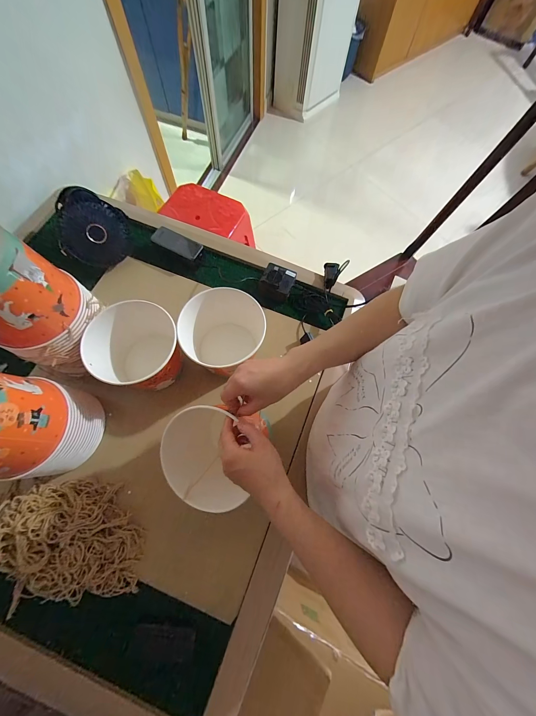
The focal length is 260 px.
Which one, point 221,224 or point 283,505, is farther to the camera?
point 221,224

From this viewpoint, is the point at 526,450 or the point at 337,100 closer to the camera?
the point at 526,450

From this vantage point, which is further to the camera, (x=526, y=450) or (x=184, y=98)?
(x=184, y=98)

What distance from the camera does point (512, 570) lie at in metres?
0.140

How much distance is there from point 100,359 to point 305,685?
0.857m

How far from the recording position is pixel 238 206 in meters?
1.000

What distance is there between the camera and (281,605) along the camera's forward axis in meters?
0.741

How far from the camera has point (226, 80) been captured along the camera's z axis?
1780 millimetres

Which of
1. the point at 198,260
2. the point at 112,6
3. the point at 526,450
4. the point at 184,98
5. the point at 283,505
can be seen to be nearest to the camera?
the point at 526,450

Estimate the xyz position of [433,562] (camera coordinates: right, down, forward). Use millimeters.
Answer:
(114, 142, 183)

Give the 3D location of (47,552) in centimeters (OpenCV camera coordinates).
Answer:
(-37.7, 33.2, 45.1)

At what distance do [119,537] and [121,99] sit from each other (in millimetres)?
1489

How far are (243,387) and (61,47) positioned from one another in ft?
4.664

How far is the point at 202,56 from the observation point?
165.0 centimetres

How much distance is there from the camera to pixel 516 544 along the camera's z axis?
14.3 centimetres

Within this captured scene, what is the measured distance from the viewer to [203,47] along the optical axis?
5.284 ft

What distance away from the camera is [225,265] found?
2.270 feet

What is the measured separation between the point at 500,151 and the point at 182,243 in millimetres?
1012

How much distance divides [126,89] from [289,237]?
1.160 metres

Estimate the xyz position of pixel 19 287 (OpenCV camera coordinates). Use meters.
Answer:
(-0.340, -0.096, 0.362)

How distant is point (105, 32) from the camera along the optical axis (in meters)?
0.872

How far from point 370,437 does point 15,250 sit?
1.682 ft

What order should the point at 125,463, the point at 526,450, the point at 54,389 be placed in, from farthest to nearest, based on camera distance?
the point at 125,463
the point at 54,389
the point at 526,450
